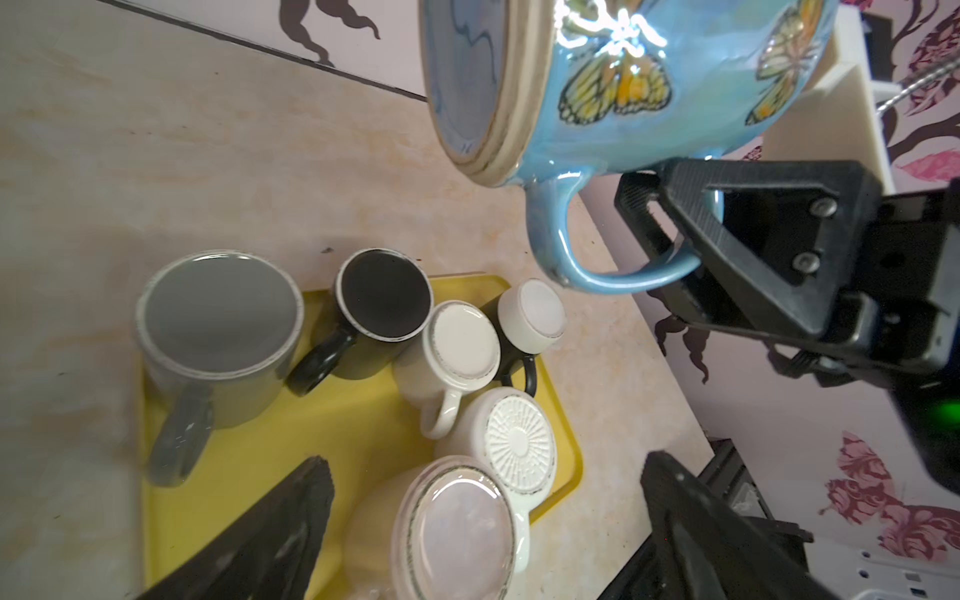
The blue glazed mug located at <571, 90> and the black mug located at <378, 313> differ in distance from the gripper's fingertips, and the farther object is the black mug.
Vertical direction in the photo, the grey mug located at <221, 305> to the blue glazed mug located at <571, 90>: up.
the depth move for the blue glazed mug located at <571, 90> to reach the grey mug located at <221, 305>, relative to the camera, is farther
As viewed by the camera, the gripper fingers sit, relative to the grey mug located at <221, 305>, on the right.
